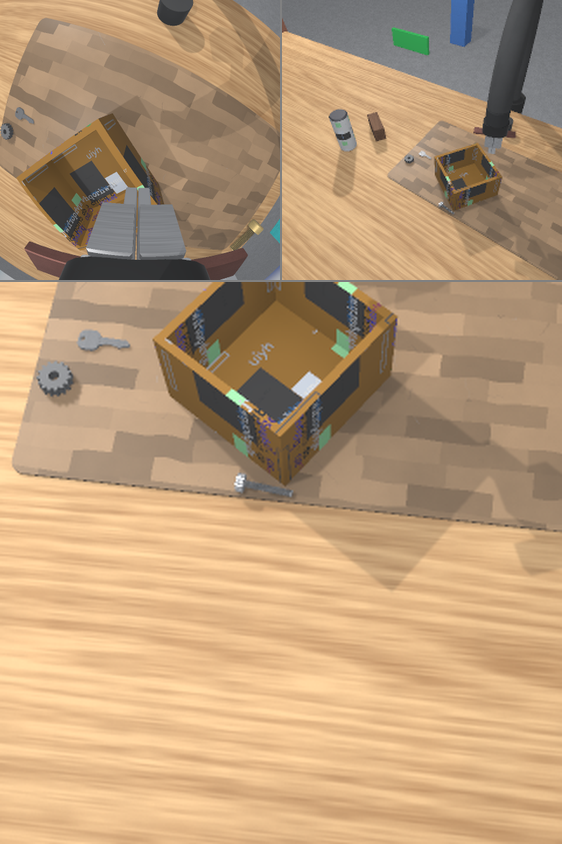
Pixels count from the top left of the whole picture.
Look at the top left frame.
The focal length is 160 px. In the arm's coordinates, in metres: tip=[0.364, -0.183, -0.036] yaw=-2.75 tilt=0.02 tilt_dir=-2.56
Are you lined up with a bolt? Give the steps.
Bolt: at (247, 235)
Spot straight below the gripper: (137, 178)
Offset right in the image ≈ 0.238 m
Offset up in the image ≈ -0.191 m
Image right, in the arm's axes = (cos(yaw), sin(yaw)) = (cos(-2.75), sin(-2.75)) = (-0.924, -0.382)
Image up, in the arm's axes = (-sin(yaw), cos(yaw)) = (0.382, -0.924)
Move = offset right × image right + offset up × image up = 0.238 × (-0.924, -0.382) + (-0.191) × (0.382, -0.924) = (-0.293, 0.086) m
New position = tip + move = (0.364, -0.183) + (-0.293, 0.086) = (0.071, -0.097) m
Length of the move = √((-0.293)² + 0.086²) = 0.305 m
Lined up (within 0.02 m)? 0.305 ≥ 0.02, so no
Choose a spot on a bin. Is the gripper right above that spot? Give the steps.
Bin: at (87, 178)
Spot straight below the gripper: (137, 178)
Offset right in the image ≈ -0.074 m
Offset up in the image ≈ -0.044 m
Image right, in the arm's axes = (cos(yaw), sin(yaw)) = (cos(-2.75), sin(-2.75)) = (-0.924, -0.382)
Image up, in the arm's axes = (-sin(yaw), cos(yaw)) = (0.382, -0.924)
Move = offset right × image right + offset up × image up = -0.074 × (-0.924, -0.382) + (-0.044) × (0.382, -0.924) = (0.052, 0.069) m
New position = tip + move = (0.364, -0.183) + (0.052, 0.069) = (0.416, -0.114) m
Length of the move = √(0.052² + 0.069²) = 0.086 m
Lined up (within 0.02 m)? 0.086 ≥ 0.02, so no
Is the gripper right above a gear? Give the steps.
Gear: at (6, 131)
Spot straight below the gripper: (137, 178)
Offset right in the image ≈ -0.222 m
Offset up in the image ≈ 0.023 m
Image right, in the arm's axes = (cos(yaw), sin(yaw)) = (cos(-2.75), sin(-2.75)) = (-0.924, -0.382)
Image up, in the arm's axes = (-sin(yaw), cos(yaw)) = (0.382, -0.924)
Move = offset right × image right + offset up × image up = -0.222 × (-0.924, -0.382) + 0.023 × (0.382, -0.924) = (0.214, 0.064) m
New position = tip + move = (0.364, -0.183) + (0.214, 0.064) = (0.578, -0.119) m
Length of the move = √(0.214² + 0.064²) = 0.223 m
Lined up (within 0.02 m)? 0.223 ≥ 0.02, so no
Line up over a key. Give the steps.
Key: at (22, 115)
Spot straight below the gripper: (137, 178)
Offset right in the image ≈ -0.189 m
Offset up in the image ≈ 0.049 m
Image right, in the arm's axes = (cos(yaw), sin(yaw)) = (cos(-2.75), sin(-2.75)) = (-0.924, -0.382)
Image up, in the arm's axes = (-sin(yaw), cos(yaw)) = (0.382, -0.924)
Move = offset right × image right + offset up × image up = -0.189 × (-0.924, -0.382) + 0.049 × (0.382, -0.924) = (0.193, 0.027) m
New position = tip + move = (0.364, -0.183) + (0.193, 0.027) = (0.557, -0.156) m
Length of the move = √(0.193² + 0.027²) = 0.195 m
Already lined up (within 0.02 m)? 0.195 ≥ 0.02, so no
